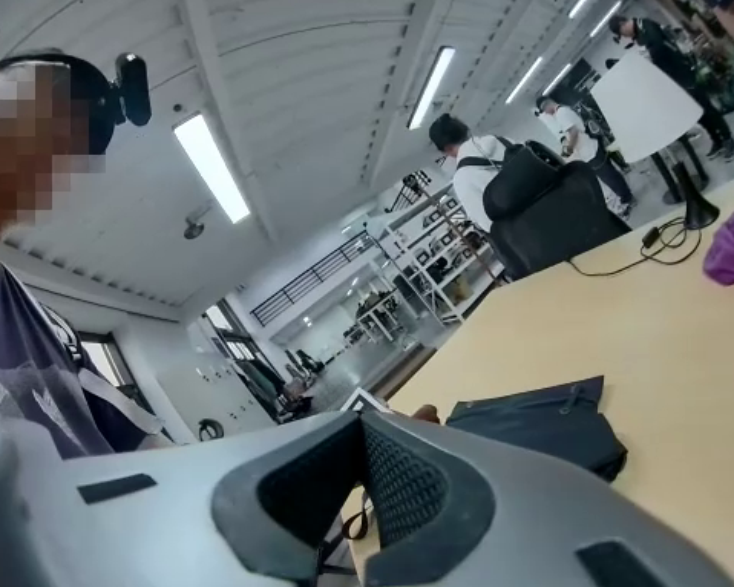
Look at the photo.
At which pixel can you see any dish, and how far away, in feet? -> Not in view.
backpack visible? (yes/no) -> Yes.
